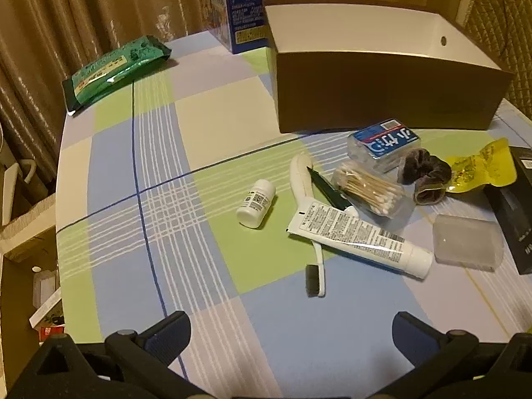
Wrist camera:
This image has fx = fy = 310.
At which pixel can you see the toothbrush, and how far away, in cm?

(317, 269), 28.2 centimetres

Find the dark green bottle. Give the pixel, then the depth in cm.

no dark green bottle in view

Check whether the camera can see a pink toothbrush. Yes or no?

no

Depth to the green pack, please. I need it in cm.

42.6

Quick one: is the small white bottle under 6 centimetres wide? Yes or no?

yes

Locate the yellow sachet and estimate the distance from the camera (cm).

(482, 167), 29.6 centimetres

